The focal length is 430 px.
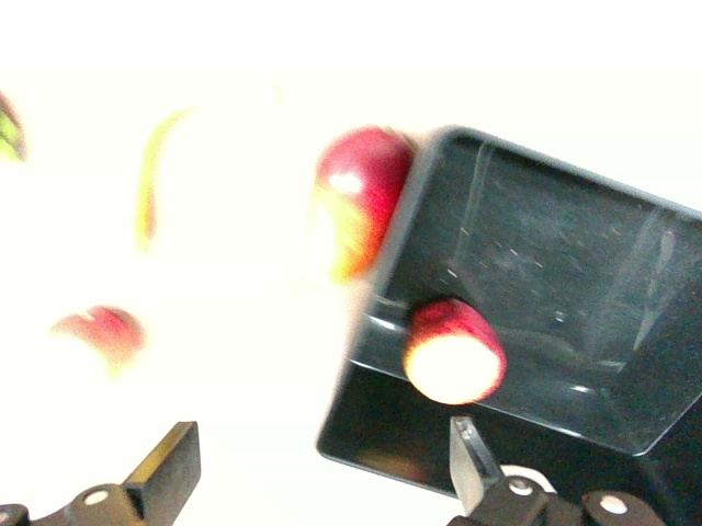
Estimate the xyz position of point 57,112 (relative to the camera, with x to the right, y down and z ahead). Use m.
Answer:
(-0.219, -0.115, 0.311)

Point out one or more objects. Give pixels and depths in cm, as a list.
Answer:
- apple [455, 352]: 29.2 cm
- box [570, 284]: 33.1 cm

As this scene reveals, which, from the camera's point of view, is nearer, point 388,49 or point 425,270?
point 388,49

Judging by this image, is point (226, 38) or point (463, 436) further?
point (226, 38)

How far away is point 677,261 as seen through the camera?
313mm

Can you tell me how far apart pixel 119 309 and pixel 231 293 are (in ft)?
0.372

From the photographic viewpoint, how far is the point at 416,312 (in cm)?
35.3

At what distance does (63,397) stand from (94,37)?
1.187ft

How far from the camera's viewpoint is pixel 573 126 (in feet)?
0.921

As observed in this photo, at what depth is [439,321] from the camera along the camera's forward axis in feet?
1.006

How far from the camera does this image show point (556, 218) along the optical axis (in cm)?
30.9

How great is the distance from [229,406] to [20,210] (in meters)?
0.253

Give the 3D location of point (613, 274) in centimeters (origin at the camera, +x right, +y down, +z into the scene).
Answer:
(19.9, 0.5, 32.3)

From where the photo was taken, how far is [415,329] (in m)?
0.327

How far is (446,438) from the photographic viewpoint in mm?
347

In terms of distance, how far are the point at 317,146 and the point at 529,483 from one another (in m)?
0.253

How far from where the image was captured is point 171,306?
14.93 inches
